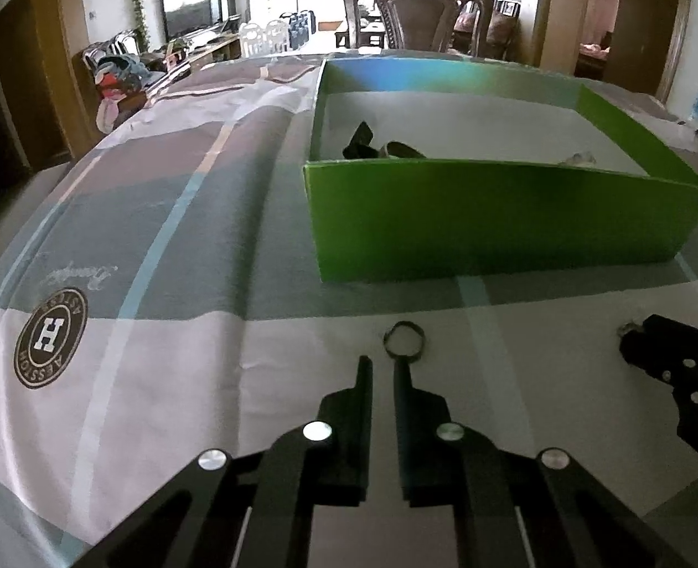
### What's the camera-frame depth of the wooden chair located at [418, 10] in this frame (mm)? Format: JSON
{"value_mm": 758}

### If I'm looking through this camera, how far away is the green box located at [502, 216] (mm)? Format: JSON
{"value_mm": 151}

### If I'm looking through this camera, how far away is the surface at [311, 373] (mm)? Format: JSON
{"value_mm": 153}

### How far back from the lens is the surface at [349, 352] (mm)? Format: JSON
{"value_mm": 159}

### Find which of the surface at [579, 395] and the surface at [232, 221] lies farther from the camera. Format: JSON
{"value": "surface at [232, 221]"}

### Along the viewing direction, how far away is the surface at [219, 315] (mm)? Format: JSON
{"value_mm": 171}

